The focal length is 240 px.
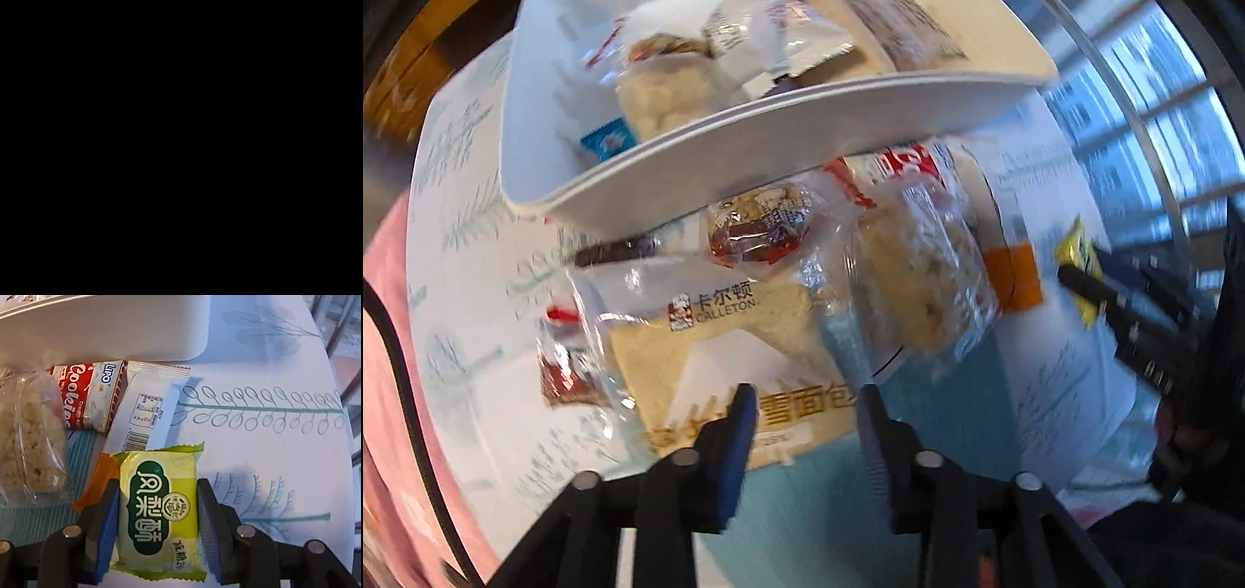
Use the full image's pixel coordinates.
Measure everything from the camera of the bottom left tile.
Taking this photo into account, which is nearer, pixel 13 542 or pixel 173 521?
pixel 173 521

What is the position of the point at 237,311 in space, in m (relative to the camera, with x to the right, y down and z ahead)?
(0.064, -0.136, 0.225)

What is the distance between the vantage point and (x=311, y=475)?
0.520ft

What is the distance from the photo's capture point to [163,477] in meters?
0.111

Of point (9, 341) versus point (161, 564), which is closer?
point (161, 564)

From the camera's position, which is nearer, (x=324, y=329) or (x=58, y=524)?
(x=58, y=524)

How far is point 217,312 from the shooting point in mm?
226

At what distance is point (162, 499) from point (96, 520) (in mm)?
33

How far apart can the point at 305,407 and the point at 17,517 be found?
0.256 m

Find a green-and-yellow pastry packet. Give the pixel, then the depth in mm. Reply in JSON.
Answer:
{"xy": [159, 516], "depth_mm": 104}

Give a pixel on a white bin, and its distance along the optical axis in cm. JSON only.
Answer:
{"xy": [98, 324], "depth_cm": 15.5}

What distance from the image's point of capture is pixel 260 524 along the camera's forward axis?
150 millimetres

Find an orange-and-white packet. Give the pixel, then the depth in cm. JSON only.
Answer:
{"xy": [141, 411], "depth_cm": 16.6}

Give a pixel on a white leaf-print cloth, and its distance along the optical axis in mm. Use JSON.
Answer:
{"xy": [256, 427], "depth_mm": 176}

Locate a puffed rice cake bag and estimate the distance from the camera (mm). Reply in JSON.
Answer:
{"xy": [30, 443], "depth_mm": 142}

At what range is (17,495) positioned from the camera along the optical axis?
0.146 metres

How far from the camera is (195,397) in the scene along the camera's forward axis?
19.0 cm

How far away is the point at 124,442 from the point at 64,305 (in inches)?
4.17

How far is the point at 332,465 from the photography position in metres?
0.160

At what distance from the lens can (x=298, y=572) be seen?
0.070 metres

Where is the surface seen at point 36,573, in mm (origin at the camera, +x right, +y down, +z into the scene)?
(-48, 47, 64)

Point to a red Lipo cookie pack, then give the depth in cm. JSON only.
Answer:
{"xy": [86, 395], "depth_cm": 17.9}

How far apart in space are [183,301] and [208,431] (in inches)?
3.68
